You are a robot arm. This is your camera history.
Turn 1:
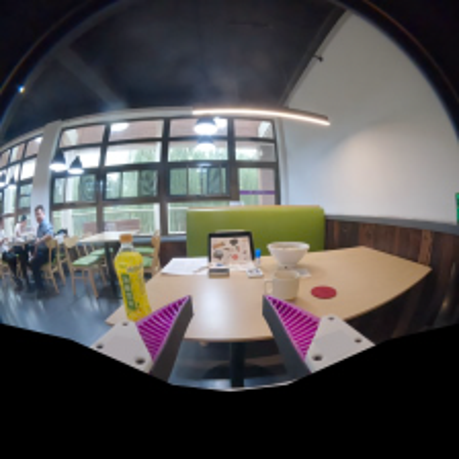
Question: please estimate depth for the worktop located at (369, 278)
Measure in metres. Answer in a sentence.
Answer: In camera coordinates, the worktop located at (369, 278) has a depth of 0.54 metres.

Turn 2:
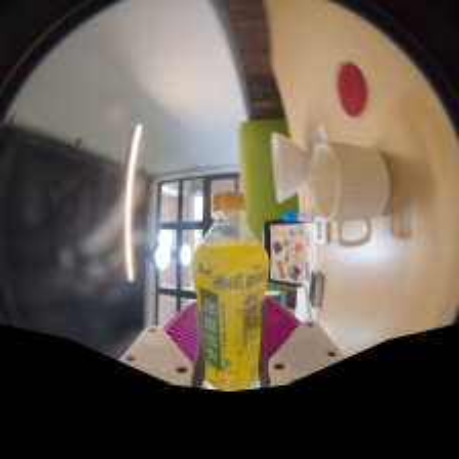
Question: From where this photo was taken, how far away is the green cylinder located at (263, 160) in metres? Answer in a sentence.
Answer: From the viewpoint of this photo, the green cylinder located at (263, 160) is 1.27 metres away.

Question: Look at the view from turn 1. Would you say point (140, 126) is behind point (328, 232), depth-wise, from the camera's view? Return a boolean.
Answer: true

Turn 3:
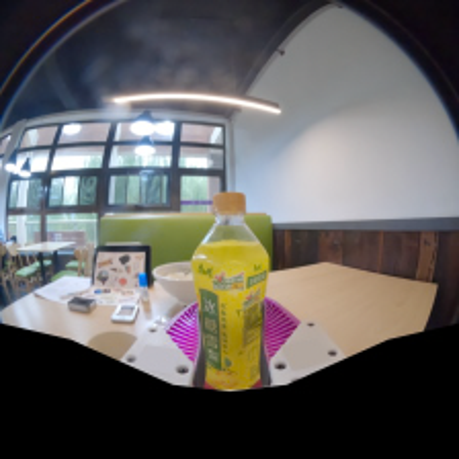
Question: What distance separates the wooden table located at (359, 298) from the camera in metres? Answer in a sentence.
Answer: The camera is separated from the wooden table located at (359, 298) by 0.39 metres.

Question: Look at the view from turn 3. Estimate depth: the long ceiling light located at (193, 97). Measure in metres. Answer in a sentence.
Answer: The long ceiling light located at (193, 97) sits 0.95 metres from the camera.

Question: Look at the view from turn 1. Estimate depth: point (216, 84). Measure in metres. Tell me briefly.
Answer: From the lens, point (216, 84) is about 2.32 metres away.

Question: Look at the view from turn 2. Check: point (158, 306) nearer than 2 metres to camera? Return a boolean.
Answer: false

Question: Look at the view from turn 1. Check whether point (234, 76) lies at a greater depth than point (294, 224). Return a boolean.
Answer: true

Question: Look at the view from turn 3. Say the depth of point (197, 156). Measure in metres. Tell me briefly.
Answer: The camera is separated from point (197, 156) by 3.14 metres.

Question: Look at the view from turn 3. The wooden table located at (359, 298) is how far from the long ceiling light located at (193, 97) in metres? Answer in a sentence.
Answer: The distance separating the long ceiling light located at (193, 97) and the wooden table located at (359, 298) is roughly 1.38 metres.

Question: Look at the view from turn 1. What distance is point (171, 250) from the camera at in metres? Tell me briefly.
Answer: Point (171, 250) lies at roughly 3.17 metres from the camera.

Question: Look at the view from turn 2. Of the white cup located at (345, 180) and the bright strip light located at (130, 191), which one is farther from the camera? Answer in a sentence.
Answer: Seen from the camera, of the bright strip light located at (130, 191) and the white cup located at (345, 180) the further one is the bright strip light.

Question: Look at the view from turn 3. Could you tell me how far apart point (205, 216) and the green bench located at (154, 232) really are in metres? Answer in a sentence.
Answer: The straight-line distance between point (205, 216) and the green bench located at (154, 232) is 0.40 metres.

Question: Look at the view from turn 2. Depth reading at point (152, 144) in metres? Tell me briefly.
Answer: The camera sees point (152, 144) at a depth of 2.07 metres.

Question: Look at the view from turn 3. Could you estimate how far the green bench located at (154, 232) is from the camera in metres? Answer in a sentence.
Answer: Judging by eye, the green bench located at (154, 232) is 1.18 metres from the camera.

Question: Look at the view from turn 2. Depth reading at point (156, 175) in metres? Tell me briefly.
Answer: The distance from the camera to point (156, 175) is 3.36 metres.

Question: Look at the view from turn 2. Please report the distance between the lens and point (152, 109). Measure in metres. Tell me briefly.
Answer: Looking through the camera, point (152, 109) is about 1.34 metres away.

